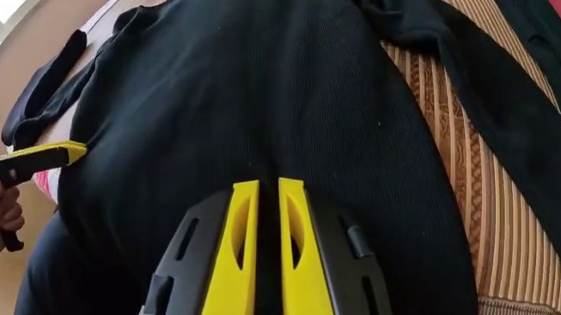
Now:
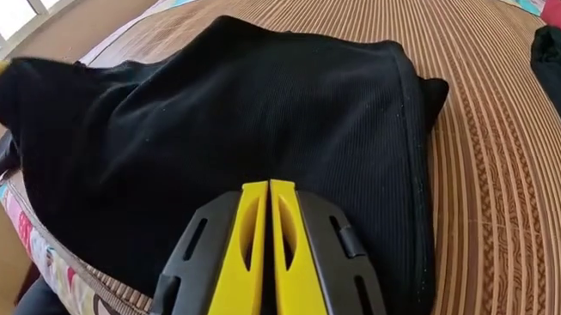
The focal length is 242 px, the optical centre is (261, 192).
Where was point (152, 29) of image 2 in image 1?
out of view
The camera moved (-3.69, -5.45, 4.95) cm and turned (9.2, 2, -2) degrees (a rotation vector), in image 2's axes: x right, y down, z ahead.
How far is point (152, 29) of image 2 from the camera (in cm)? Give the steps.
In image 1: out of view, so can't triangulate
Depth ≈ 61.2 cm
